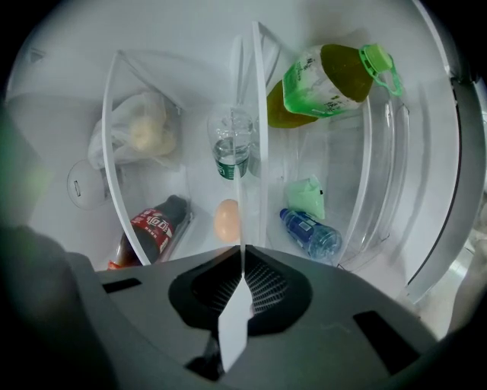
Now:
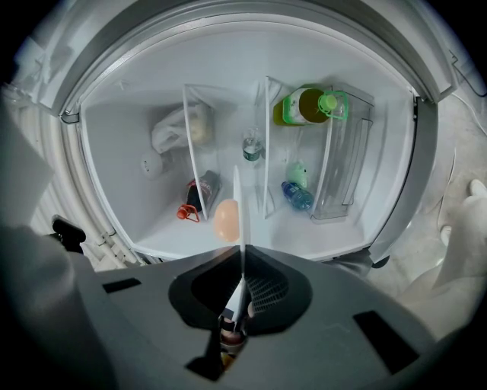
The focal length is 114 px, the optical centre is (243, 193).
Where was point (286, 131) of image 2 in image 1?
[281, 135]
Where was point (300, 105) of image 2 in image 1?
[325, 61]
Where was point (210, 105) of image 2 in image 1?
[172, 99]
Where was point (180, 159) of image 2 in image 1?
[137, 179]
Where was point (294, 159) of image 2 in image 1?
[294, 178]
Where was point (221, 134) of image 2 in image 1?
[190, 143]
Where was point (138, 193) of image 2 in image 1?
[67, 229]
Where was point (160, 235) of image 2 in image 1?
hidden
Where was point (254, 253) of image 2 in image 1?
on the gripper
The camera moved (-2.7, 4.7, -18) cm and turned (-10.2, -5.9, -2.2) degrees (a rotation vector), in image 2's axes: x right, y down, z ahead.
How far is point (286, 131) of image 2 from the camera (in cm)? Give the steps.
Same point in image 1: (281, 135)
Lens distortion: too large to triangulate
Depth: about 47.4 cm
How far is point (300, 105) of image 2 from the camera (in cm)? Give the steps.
Same point in image 1: (325, 61)
Lens distortion: too large to triangulate
Depth: about 21.3 cm
